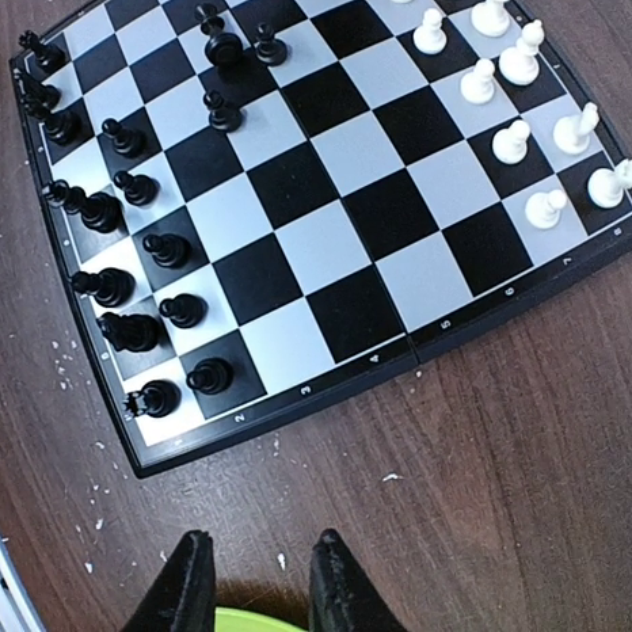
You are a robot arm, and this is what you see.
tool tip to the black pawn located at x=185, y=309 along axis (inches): 5
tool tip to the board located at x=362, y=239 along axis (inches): 5
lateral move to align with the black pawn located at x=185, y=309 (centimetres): left: 3
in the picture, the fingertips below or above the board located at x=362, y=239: below
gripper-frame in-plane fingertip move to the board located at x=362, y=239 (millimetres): right: 44, then up: 35
